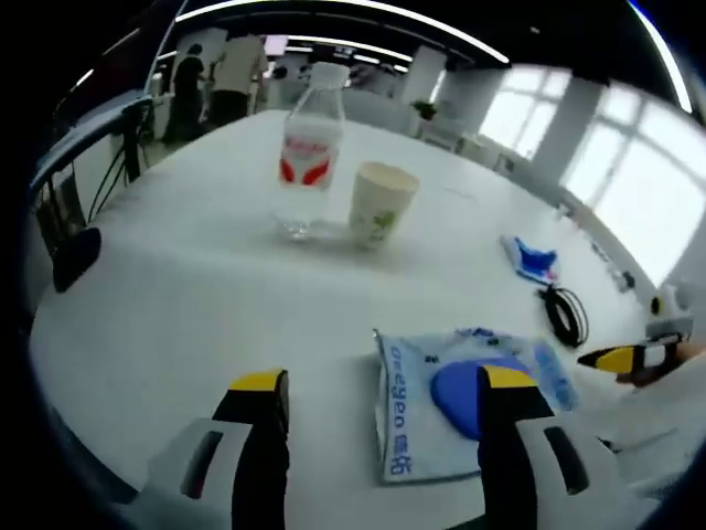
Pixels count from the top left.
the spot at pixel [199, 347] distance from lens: 12.8 centimeters
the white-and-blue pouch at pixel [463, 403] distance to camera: 14.9 centimeters
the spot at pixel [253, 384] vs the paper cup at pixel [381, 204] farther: the paper cup at pixel [381, 204]
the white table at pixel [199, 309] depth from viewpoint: 14.7 centimeters
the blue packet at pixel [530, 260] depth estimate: 36.0 centimeters
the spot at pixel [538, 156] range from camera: 228.7 centimeters
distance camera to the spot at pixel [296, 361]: 15.1 centimeters
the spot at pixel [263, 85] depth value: 227.4 centimeters
